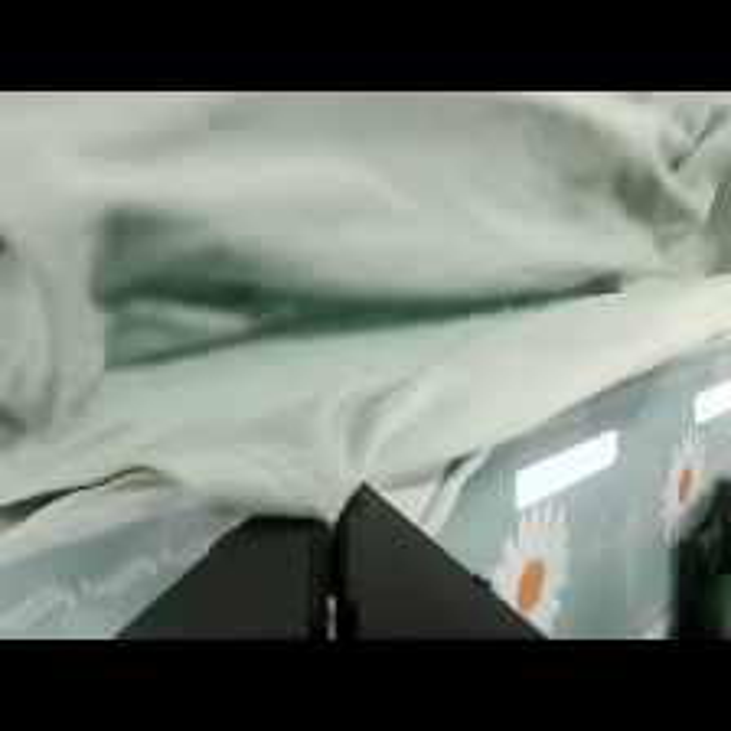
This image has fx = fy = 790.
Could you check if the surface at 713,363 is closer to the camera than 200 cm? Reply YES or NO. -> YES
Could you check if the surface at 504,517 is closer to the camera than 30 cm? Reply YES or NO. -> NO
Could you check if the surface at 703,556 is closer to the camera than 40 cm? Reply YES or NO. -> NO
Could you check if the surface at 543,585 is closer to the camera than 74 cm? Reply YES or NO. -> YES
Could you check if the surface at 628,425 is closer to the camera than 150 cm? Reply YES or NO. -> YES
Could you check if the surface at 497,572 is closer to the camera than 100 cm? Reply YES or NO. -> YES
